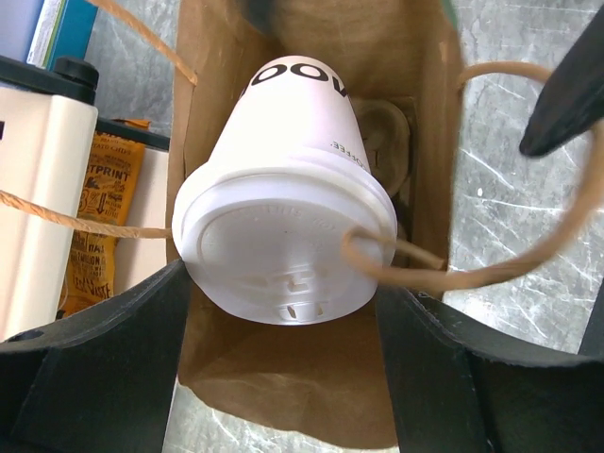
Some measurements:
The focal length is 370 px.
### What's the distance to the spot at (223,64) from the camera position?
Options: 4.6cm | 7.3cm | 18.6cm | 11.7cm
18.6cm

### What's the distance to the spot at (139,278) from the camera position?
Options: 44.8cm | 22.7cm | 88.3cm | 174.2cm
44.8cm

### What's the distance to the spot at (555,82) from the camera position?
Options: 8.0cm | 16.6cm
8.0cm

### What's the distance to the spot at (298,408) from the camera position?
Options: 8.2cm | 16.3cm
16.3cm

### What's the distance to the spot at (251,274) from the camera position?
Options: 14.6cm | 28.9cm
14.6cm

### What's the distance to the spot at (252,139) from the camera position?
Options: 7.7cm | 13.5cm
13.5cm

